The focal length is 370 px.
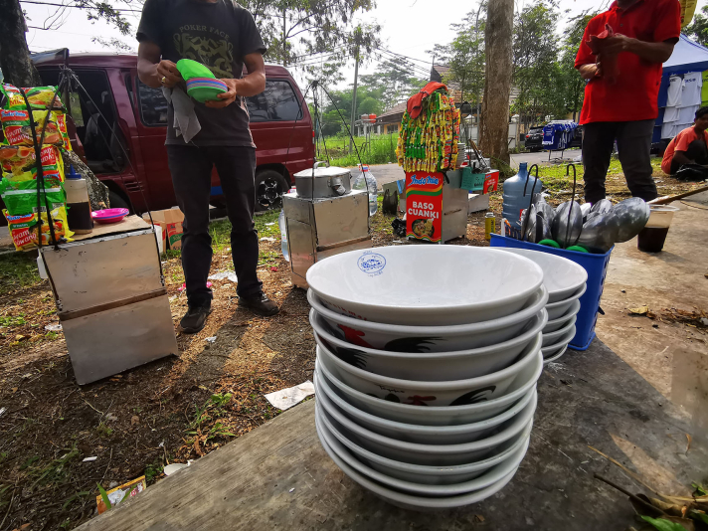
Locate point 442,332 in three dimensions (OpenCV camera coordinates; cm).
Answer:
(13, 10, 55)

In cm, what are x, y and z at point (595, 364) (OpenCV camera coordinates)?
(81, 33, 130)

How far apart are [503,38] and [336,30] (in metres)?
10.6

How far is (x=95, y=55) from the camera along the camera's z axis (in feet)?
13.6

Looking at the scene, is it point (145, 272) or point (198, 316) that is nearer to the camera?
point (145, 272)

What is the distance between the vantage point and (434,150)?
11.8ft

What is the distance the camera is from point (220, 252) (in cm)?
386

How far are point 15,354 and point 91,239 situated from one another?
1065mm

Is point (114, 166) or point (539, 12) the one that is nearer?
point (114, 166)

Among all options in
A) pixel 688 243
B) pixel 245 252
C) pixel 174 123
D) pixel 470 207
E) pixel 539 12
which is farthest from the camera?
pixel 539 12

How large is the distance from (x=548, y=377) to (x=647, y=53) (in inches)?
83.7

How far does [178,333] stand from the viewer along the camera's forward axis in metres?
2.25

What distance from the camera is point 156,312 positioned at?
1889mm

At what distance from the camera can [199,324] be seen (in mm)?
2268

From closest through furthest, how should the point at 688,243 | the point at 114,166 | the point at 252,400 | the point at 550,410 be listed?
the point at 550,410, the point at 252,400, the point at 688,243, the point at 114,166

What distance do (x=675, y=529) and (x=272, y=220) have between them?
16.4 ft

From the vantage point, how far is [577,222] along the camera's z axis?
1.43 m

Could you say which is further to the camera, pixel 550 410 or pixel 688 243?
pixel 688 243

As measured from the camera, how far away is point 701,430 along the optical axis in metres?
0.98

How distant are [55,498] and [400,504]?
1.27 m

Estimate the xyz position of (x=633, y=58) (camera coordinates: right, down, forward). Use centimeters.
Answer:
(171, -127, 230)

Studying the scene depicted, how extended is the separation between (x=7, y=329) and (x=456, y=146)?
388cm

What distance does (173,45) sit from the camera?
199 centimetres
